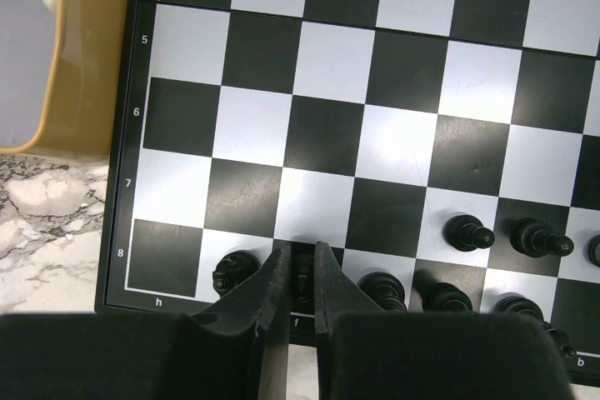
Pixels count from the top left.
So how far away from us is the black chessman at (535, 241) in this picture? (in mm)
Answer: ~148mm
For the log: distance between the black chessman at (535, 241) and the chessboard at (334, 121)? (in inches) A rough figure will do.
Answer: ~4in
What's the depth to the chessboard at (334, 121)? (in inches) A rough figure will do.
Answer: ~6in
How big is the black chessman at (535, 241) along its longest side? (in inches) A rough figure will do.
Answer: ~1in
